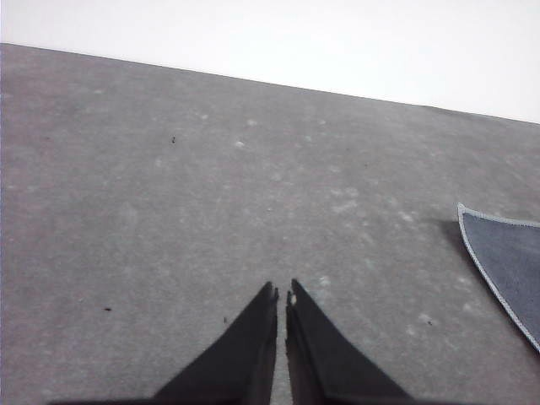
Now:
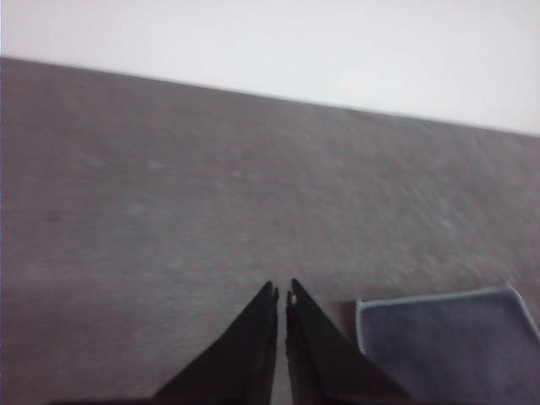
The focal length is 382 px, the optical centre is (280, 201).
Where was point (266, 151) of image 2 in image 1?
[349, 123]
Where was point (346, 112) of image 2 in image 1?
[423, 109]
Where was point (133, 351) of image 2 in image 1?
[239, 221]
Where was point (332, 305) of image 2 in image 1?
[430, 220]
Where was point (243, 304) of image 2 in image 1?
[338, 208]
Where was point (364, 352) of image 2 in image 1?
[473, 255]
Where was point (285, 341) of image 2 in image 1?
on the gripper
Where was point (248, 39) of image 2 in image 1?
[329, 37]
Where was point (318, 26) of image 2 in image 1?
[392, 22]
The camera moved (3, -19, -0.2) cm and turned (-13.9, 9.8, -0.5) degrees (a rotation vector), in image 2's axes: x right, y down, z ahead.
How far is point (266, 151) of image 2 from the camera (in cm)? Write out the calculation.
In image 1: (349, 123)
Lens distortion: small
With the camera's turn undone = (349, 123) rotated by (13.9, -9.8, 0.5) degrees = (287, 22)
Parallax in y = 22 - 151 = -129 px
Pixels from centre = 22 - 201 = -179 px
Depth = (focal length · move down - pixels from centre · move ahead) / parallax = (382 · (-19) - (-179) · (-0.2)) / (-129) = (-7258 - 35.8) / (-129) = -7293.8 / (-129) = 56.5 cm
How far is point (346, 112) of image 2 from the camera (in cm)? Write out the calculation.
In image 1: (423, 109)
Lens distortion: small
With the camera's turn undone = (423, 109) rotated by (13.9, -9.8, 0.5) degrees = (363, 11)
Parallax in y = 11 - 112 = -101 px
Pixels from centre = 11 - 201 = -190 px
Depth = (focal length · move down - pixels from centre · move ahead) / parallax = (382 · (-19) - (-190) · (-0.2)) / (-101) = (-7258 - 38) / (-101) = -7296 / (-101) = 72.2 cm
